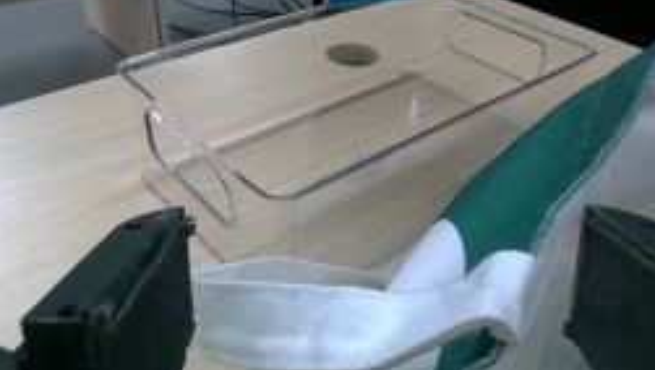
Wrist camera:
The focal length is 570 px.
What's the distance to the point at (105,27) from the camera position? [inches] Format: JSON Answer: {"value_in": 76.9}
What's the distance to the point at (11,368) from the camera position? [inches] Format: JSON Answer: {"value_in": 2.4}
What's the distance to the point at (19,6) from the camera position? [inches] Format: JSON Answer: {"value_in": 86.5}
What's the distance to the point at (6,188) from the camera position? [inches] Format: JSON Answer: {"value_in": 13.6}
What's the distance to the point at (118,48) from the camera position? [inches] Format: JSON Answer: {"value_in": 76.1}
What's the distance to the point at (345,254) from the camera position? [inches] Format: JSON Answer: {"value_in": 12.4}
